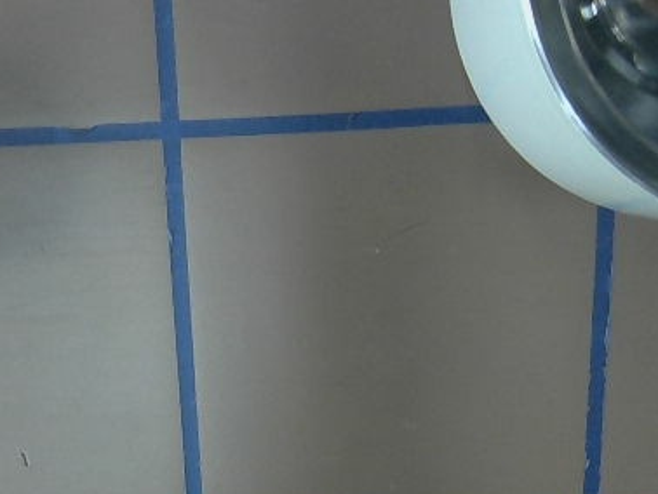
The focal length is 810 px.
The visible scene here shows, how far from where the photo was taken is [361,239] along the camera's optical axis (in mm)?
459

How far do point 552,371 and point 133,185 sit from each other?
0.865 feet

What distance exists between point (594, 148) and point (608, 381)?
0.204 m

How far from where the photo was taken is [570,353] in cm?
47.6

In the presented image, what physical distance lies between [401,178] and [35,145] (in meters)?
0.204

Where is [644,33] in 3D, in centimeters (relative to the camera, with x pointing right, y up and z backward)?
(15.2, 10.3, -40.9)

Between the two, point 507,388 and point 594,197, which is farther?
point 507,388

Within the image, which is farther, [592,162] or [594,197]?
[594,197]

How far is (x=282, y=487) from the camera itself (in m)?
0.481

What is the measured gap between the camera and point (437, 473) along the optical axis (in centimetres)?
48.4

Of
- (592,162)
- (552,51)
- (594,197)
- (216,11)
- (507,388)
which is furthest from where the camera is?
(507,388)

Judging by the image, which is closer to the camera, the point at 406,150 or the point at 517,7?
the point at 517,7

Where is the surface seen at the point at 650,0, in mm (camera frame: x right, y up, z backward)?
(152, 117, -405)

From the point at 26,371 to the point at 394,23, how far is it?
0.288m

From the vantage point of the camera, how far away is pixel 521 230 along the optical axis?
18.22 inches

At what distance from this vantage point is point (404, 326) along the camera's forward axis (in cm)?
46.8

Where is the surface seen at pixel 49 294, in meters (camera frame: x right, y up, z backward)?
(-0.162, -0.028, -0.455)

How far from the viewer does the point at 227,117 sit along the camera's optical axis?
17.48 inches

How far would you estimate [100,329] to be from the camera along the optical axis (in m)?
0.460

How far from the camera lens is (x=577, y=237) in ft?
1.525

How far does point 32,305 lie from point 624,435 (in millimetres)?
356

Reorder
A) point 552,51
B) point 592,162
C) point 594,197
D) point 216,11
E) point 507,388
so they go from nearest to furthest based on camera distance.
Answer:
point 552,51, point 592,162, point 594,197, point 216,11, point 507,388

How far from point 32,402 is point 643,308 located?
36.0 cm
